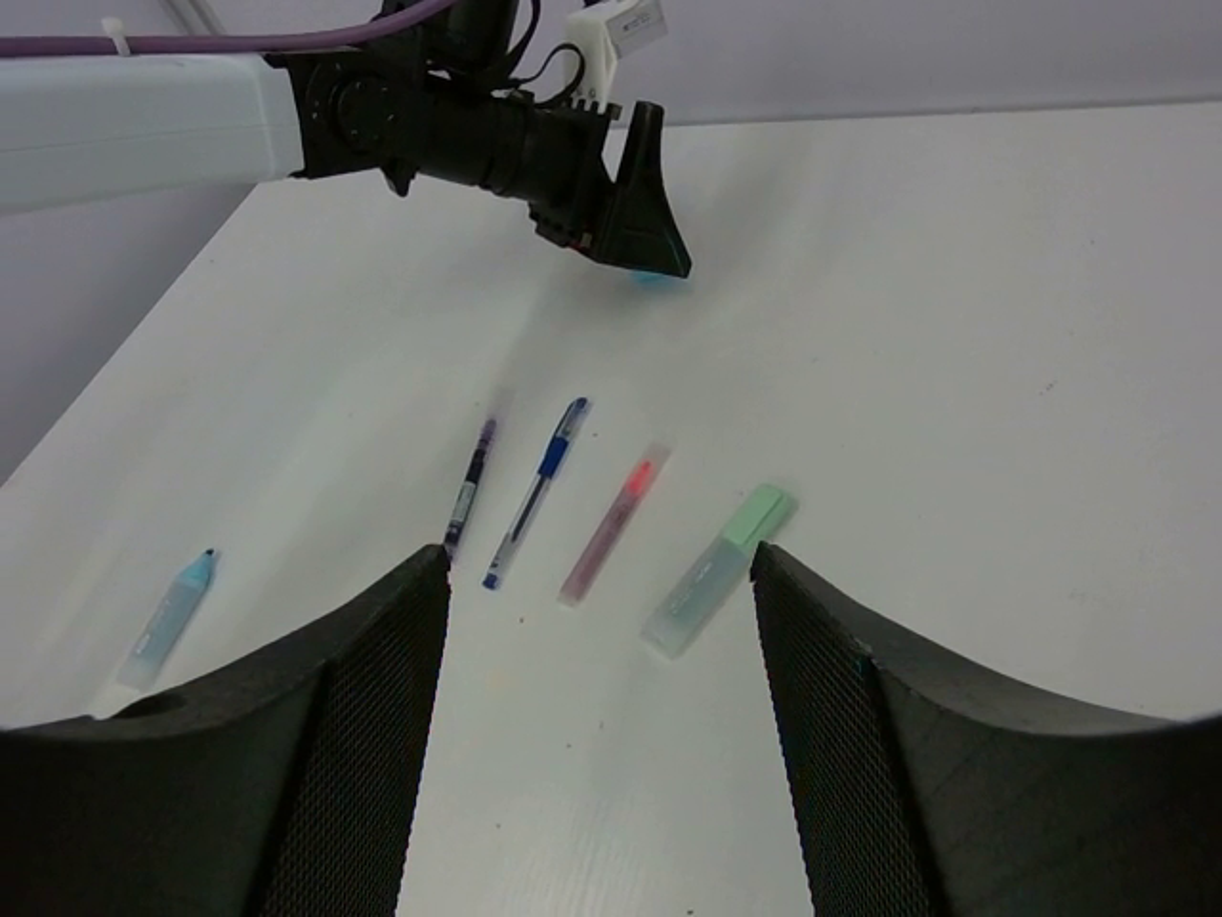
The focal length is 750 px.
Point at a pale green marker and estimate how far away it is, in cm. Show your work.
Position in the image: (715, 574)
Opposite edges: (657, 647), (782, 490)
Size in the image = √((782 - 657)² + (647 - 490)²) = 201 px
Real size ≈ 12.0 cm
Depth = focal length · real size / size in the image = 750 · 12.0 / 201 = 44.8 cm
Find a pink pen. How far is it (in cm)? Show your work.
Position in the image: (655, 457)
Opposite edges: (566, 603), (660, 445)
Size in the image = √((660 - 566)² + (603 - 445)²) = 184 px
Real size ≈ 12.0 cm
Depth = focal length · real size / size in the image = 750 · 12.0 / 184 = 48.9 cm
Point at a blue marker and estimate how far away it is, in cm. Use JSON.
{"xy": [188, 587], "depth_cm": 52.0}
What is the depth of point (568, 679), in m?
0.419
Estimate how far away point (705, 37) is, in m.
0.652
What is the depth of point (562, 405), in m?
0.535
